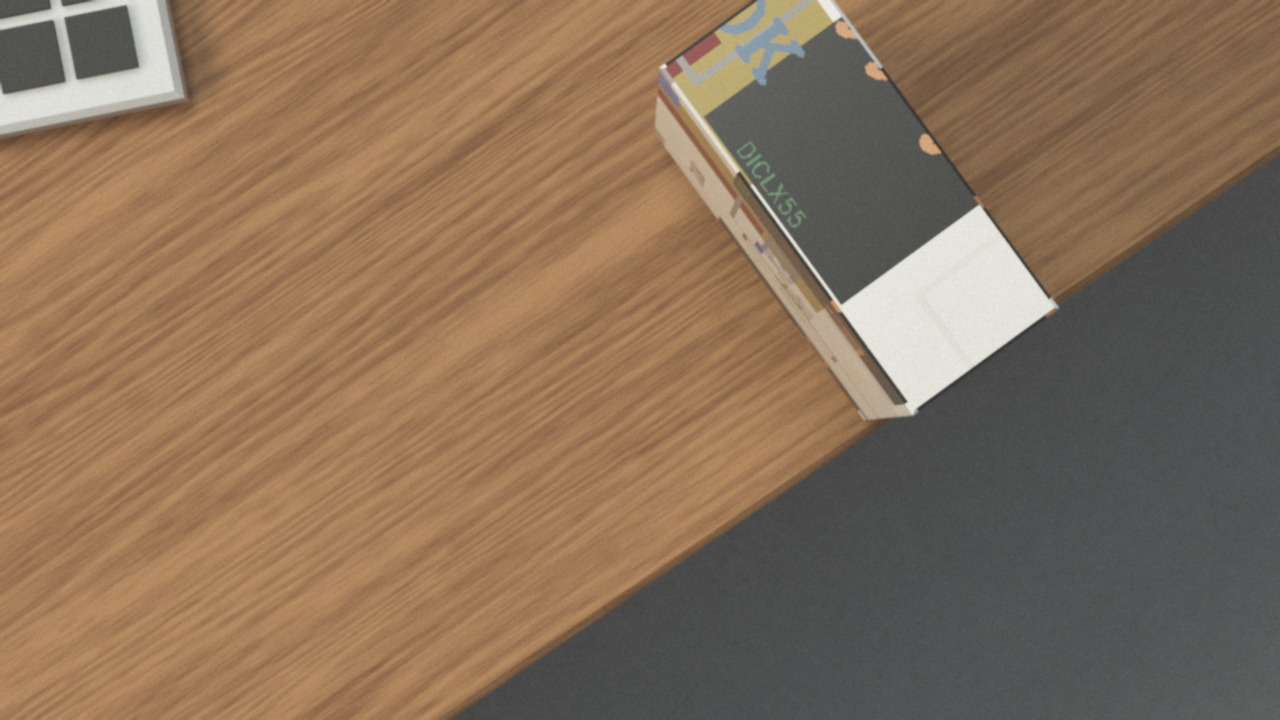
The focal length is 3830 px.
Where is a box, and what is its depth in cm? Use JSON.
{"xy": [844, 204], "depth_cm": 81.4}
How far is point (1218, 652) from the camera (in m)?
1.799
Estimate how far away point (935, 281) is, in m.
0.813
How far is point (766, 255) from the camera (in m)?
0.904
